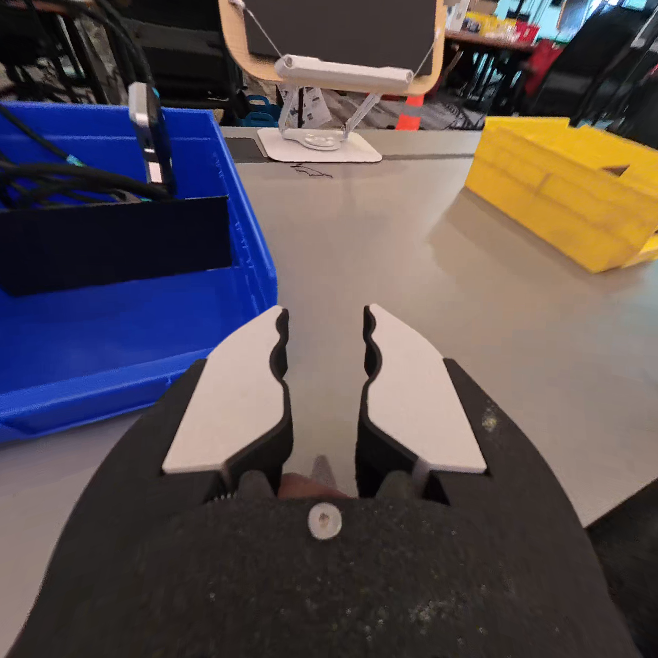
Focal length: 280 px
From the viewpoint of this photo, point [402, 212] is 424 mm away.
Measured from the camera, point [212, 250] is 270 mm away.
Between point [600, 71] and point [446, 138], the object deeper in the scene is point [600, 71].
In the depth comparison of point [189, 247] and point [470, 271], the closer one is point [189, 247].
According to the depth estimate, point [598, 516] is 184 mm from the camera.
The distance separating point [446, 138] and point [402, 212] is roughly 460 mm.
